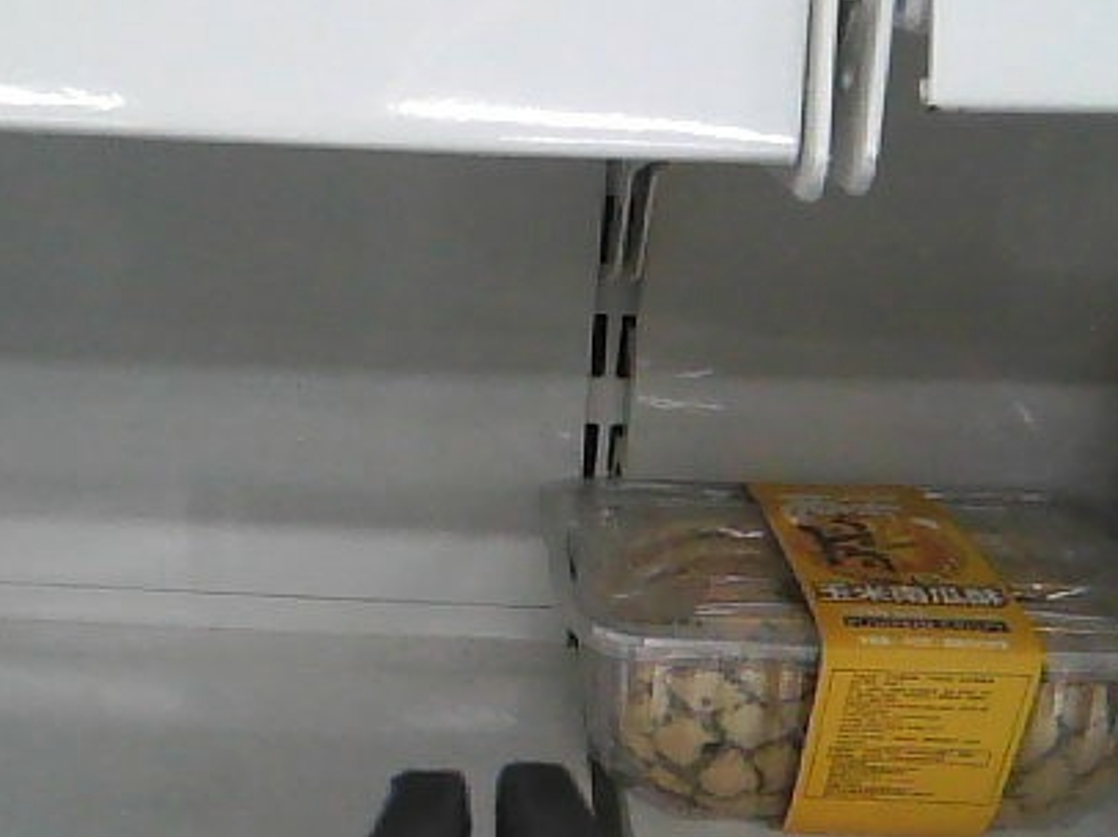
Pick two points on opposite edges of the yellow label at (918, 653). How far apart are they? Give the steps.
Physical span ~ 7.2 cm
Edges: (823, 665), (1039, 640)
Apparent span = sqrt((1039 - 823)**2 + (665 - 640)**2) = 217 px
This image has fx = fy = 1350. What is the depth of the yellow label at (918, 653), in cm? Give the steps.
Distance = focal length * physical span / apparent span = 1350 * 7.2 / 217 = 44.8 cm
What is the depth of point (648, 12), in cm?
20.2
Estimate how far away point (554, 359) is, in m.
0.584
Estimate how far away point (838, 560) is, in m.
0.500
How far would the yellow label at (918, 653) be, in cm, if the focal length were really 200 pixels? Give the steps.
Distance = focal length * physical span / apparent span = 200 * 7.2 / 217 = 6.6 cm
